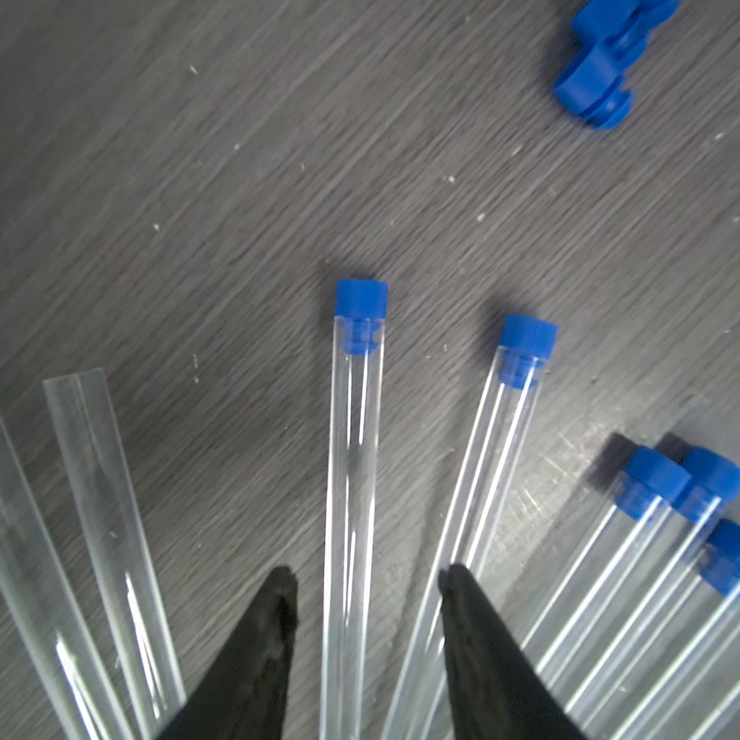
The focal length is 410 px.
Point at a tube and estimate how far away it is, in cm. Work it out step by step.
Location: (76, 399)
Endpoints: (92, 561), (147, 547)
Apparent span = √((147 - 92)² + (561 - 547)²) = 57 px
Real span ≈ 1.9 cm
Depth = focal length · real span / apparent span = 410 · 1.9 / 57 = 13.7 cm
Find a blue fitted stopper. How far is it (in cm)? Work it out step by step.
Location: (652, 476)
Endpoints: (628, 515), (667, 458)
Apparent span = √((667 - 628)² + (515 - 458)²) = 69 px
Real span ≈ 2.0 cm
Depth = focal length · real span / apparent span = 410 · 2.0 / 69 = 11.9 cm
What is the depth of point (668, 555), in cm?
14.3
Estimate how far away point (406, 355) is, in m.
0.133
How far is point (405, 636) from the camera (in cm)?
14.2
